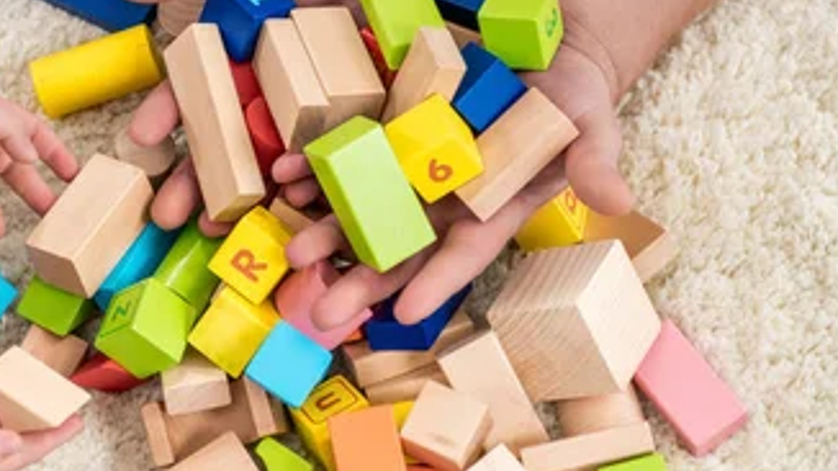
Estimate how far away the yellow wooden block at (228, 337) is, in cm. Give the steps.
Edge pixels: (269, 303), (223, 372)
Real size: about 5.0 cm
Size in pixels = sqrt((269 - 223)^2 + (372 - 303)^2) = 83 px
Focal length: about 1650 px
Depth = focal length * real size / size in pixels = 1650 * 5.0 / 83 = 99.4 cm
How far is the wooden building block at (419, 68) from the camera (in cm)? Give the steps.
Edge pixels: (436, 27), (386, 121)
Real size: about 6.3 cm
Size in pixels = sqrt((436 - 386)^2 + (121 - 27)^2) = 106 px
Depth = focal length * real size / size in pixels = 1650 * 6.3 / 106 = 98.1 cm
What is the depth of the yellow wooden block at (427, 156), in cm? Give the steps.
Edge pixels: (410, 108), (459, 189)
Real size: about 5.5 cm
Size in pixels = sqrt((459 - 410)^2 + (189 - 108)^2) = 95 px
Depth = focal length * real size / size in pixels = 1650 * 5.5 / 95 = 95.5 cm
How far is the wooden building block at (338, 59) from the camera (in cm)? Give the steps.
Edge pixels: (321, 7), (359, 115)
Real size: about 7.0 cm
Size in pixels = sqrt((359 - 321)^2 + (115 - 7)^2) = 114 px
Depth = focal length * real size / size in pixels = 1650 * 7.0 / 114 = 101.3 cm
